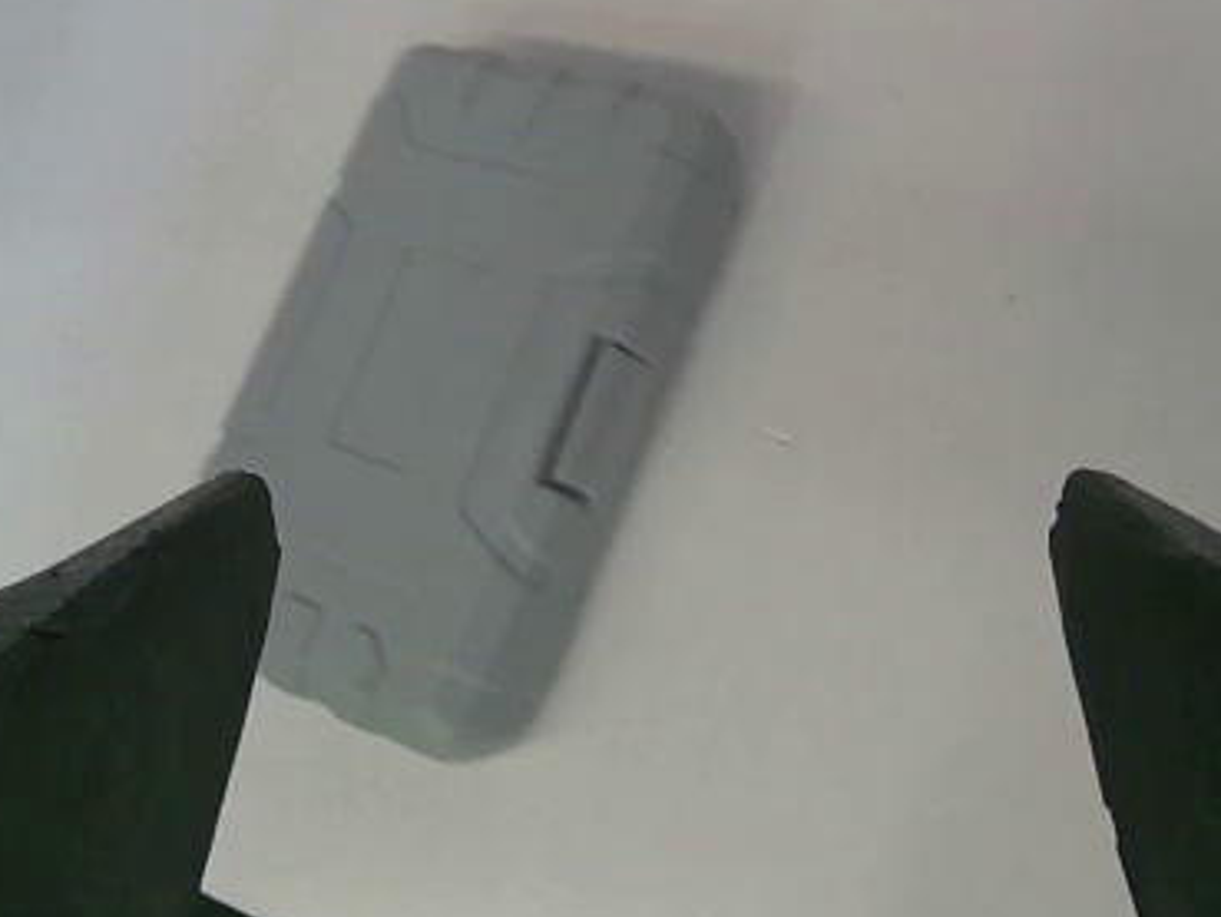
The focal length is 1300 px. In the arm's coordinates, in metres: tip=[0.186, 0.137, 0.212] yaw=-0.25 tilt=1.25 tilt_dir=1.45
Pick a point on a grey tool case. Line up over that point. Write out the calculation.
Grey tool case: pixel (484, 322)
Where the gripper would land: (941, 660)
Gap right in the image ~ -0.116 m
Gap up in the image ~ 0.093 m
Image right, in the arm's axes = (cos(yaw), sin(yaw)) = (cos(-0.25), sin(-0.25)) = (0.969, -0.247)
Image up, in the arm's axes = (-sin(yaw), cos(yaw)) = (0.247, 0.969)
Move = gap right * image right + gap up * image up = -0.116 * (0.969, -0.247) + 0.093 * (0.247, 0.969) = (-0.089, 0.119) m
Target = tip + move = (0.186, 0.137) + (-0.089, 0.119) = (0.097, 0.256) m
Distance to move = sqrt((-0.089)**2 + 0.119**2) = 0.149 m
Lined up before moving (within 0.02 m)? 0.149 >= 0.02, so no
